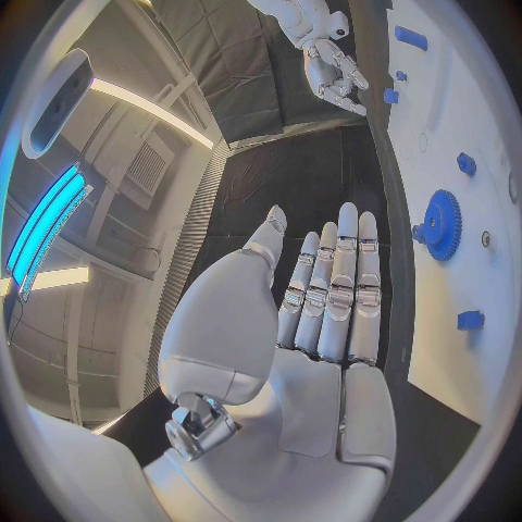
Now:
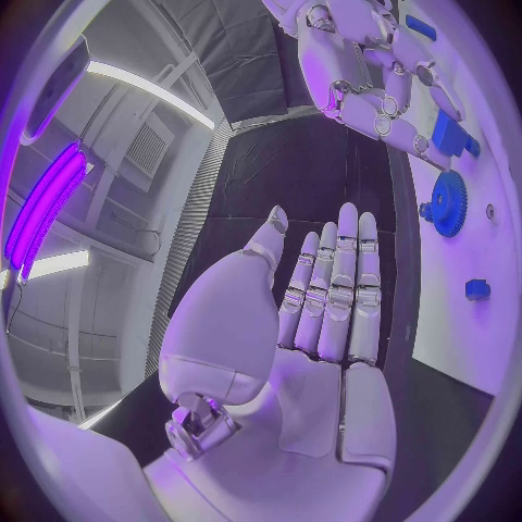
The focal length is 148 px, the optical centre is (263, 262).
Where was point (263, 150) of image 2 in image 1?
[260, 169]
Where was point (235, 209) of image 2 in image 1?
[233, 228]
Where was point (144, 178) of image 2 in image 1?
[144, 196]
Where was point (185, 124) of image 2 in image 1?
[184, 144]
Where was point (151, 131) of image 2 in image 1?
[152, 149]
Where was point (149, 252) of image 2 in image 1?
[149, 270]
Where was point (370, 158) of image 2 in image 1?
[365, 172]
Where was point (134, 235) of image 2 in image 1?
[134, 252]
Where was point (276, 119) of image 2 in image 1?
[272, 138]
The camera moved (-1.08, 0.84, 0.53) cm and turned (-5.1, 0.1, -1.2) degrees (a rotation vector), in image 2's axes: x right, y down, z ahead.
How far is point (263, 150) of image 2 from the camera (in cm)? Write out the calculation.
Same point in image 1: (260, 169)
Lens distortion: too large to triangulate
Depth ≈ 106.1 cm
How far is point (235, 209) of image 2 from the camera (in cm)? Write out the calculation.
Same point in image 1: (233, 228)
Lens distortion: too large to triangulate
Depth ≈ 107.7 cm
